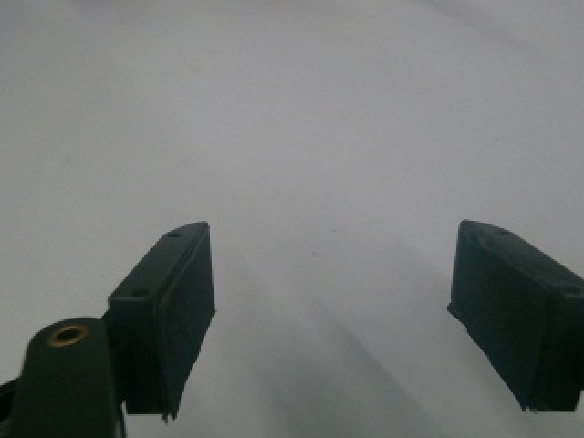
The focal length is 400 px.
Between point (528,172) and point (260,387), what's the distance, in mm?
150mm

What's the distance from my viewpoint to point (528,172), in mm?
179mm

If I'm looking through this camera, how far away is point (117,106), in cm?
20.3cm

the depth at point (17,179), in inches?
6.8in

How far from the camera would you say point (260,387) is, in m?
0.123m

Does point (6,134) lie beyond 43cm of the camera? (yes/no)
no

